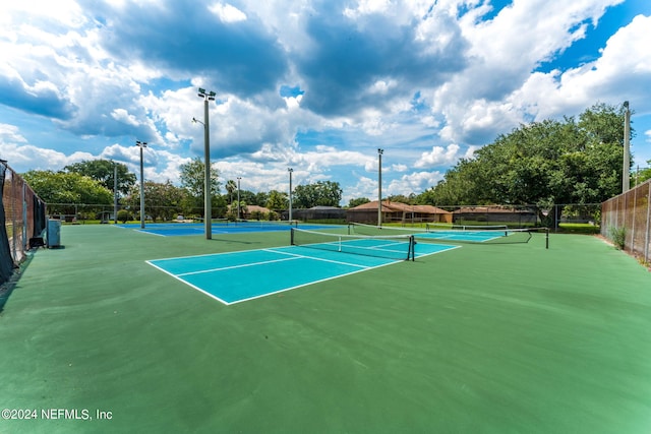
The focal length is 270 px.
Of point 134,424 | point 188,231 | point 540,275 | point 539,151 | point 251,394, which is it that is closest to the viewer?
point 134,424

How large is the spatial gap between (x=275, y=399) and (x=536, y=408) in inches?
89.4

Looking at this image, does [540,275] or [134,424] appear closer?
[134,424]

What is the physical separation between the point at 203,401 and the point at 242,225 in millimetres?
31792

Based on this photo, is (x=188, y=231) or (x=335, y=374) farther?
(x=188, y=231)

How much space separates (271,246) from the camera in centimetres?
1339

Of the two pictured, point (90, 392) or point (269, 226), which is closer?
point (90, 392)

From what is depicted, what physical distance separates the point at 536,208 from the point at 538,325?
29.2 metres

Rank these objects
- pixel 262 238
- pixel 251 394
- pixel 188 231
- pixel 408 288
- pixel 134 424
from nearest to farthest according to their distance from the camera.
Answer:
1. pixel 134 424
2. pixel 251 394
3. pixel 408 288
4. pixel 262 238
5. pixel 188 231

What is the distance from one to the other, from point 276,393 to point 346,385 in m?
0.67

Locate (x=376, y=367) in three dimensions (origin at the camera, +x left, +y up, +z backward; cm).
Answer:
(-56, -163, -292)

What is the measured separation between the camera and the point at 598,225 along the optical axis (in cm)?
2464

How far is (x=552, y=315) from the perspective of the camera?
452 centimetres

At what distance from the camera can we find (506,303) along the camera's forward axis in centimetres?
512

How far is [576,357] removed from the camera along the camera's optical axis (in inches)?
125

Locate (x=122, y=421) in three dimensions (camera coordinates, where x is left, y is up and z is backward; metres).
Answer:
(1.61, -1.62, -2.14)

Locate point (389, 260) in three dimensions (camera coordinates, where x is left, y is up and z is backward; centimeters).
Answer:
(-230, -158, -973)

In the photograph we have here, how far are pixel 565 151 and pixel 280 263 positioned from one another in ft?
118

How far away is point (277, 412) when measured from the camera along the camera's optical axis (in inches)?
88.3

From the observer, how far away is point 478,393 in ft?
8.18

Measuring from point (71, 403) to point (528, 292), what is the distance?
7.52 m

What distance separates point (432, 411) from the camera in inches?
88.9

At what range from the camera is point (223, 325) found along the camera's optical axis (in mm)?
4008
